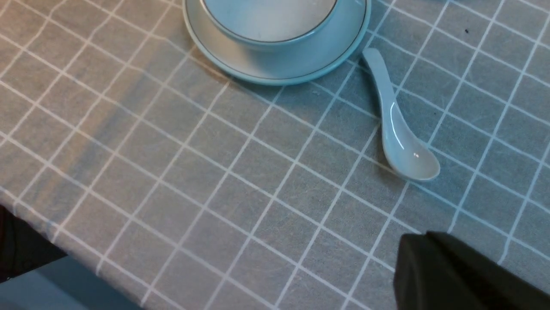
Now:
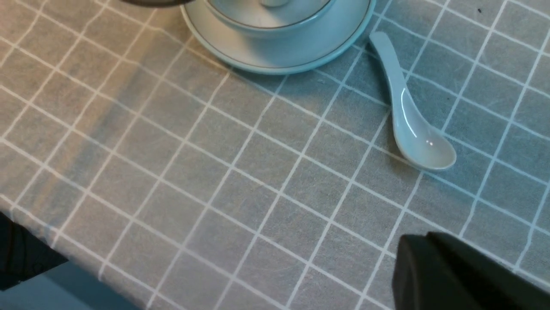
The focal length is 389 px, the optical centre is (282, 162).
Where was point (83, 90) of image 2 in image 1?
[88, 93]
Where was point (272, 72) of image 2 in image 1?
[270, 83]
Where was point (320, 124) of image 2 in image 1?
[314, 133]
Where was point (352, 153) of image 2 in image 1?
[343, 162]
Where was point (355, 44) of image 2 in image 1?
[349, 59]
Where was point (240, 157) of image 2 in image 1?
[237, 162]
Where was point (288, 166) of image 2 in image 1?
[282, 172]
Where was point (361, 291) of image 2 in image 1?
[346, 293]
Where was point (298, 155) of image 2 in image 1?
[292, 162]
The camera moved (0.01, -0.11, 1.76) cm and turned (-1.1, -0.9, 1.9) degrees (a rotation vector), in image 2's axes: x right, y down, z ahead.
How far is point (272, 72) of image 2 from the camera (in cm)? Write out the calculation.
Same point in image 1: (270, 83)
Lens distortion: small
Corrected for the turn = (270, 83) rotated by (1.1, 0.9, -1.9) degrees = (273, 76)
Shift in y = 76 - 72 = 4 px, too small to triangulate
Depth ≈ 34.1 cm
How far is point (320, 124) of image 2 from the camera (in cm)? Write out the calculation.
Same point in image 1: (314, 133)
Lens distortion: small
Corrected for the turn = (314, 133) rotated by (1.1, 0.9, -1.9) degrees = (319, 124)
Shift in x = 319 - 320 = -1 px, too small to triangulate
Depth ≈ 34.6 cm
